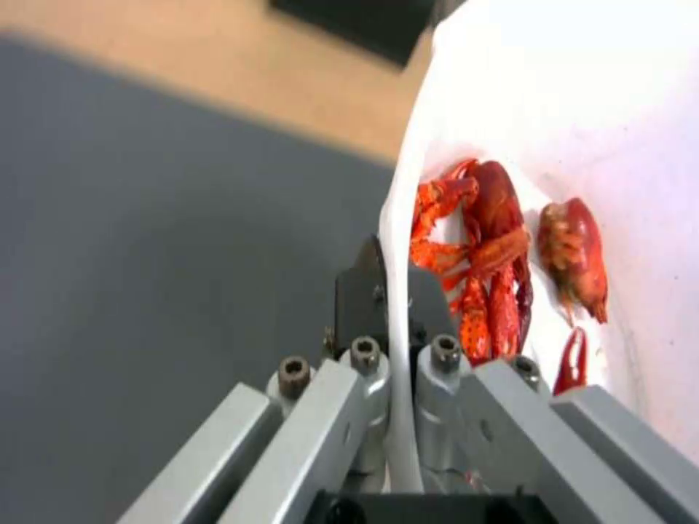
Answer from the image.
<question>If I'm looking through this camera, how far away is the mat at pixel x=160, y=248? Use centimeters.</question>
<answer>28.8 cm.</answer>
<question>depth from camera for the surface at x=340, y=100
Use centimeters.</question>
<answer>44.6 cm.</answer>
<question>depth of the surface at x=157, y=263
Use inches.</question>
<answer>11.1 in.</answer>
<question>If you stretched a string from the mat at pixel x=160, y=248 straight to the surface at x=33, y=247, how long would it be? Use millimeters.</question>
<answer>82 mm.</answer>
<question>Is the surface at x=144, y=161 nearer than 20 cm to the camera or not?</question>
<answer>No.</answer>
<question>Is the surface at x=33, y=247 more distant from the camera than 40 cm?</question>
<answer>No.</answer>
